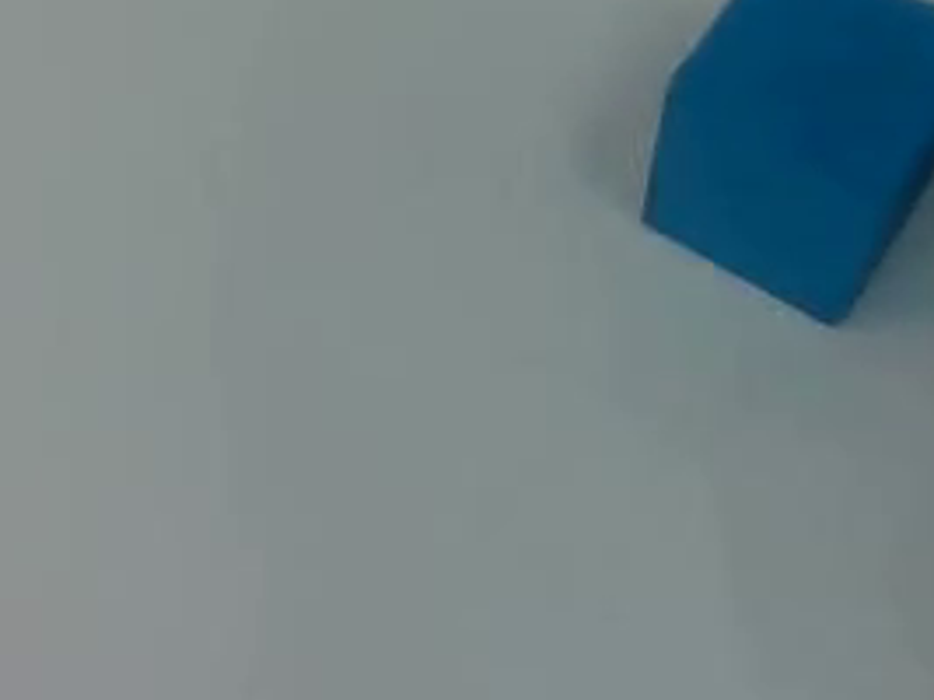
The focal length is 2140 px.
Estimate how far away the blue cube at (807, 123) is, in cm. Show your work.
Real span ≈ 5.1 cm
Edges: (690, 60), (921, 186)
Span in pixels = √((921 − 690)² + (186 − 60)²) = 263 px
Distance = focal length × real span / span in pixels = 2140 × 5.1 / 263 = 41.5 cm
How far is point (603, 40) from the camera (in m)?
0.48
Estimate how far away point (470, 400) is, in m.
0.43
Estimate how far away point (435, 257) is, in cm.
45.2
